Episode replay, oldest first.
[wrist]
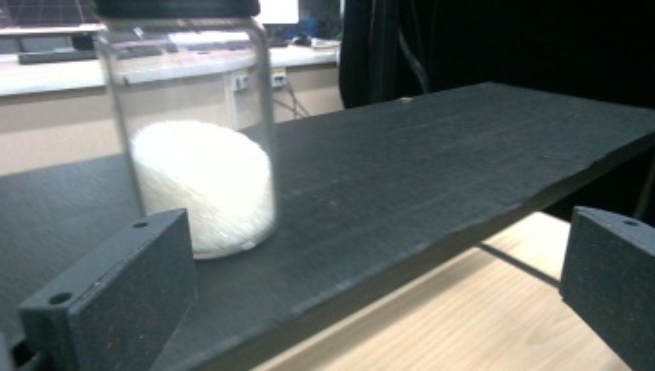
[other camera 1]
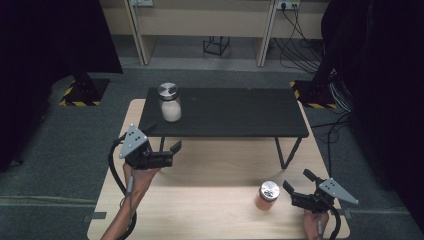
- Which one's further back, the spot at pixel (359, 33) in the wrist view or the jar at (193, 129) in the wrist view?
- The spot at pixel (359, 33) in the wrist view.
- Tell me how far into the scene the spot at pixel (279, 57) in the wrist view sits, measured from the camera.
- Approx. 1.8 m.
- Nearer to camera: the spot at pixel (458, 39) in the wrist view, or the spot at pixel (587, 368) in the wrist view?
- The spot at pixel (587, 368) in the wrist view.
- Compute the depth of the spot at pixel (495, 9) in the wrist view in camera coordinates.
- Approx. 1.2 m.
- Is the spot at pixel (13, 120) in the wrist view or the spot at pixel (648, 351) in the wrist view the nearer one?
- The spot at pixel (648, 351) in the wrist view.
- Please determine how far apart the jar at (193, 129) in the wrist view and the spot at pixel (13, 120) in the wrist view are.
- Approx. 1.5 m.
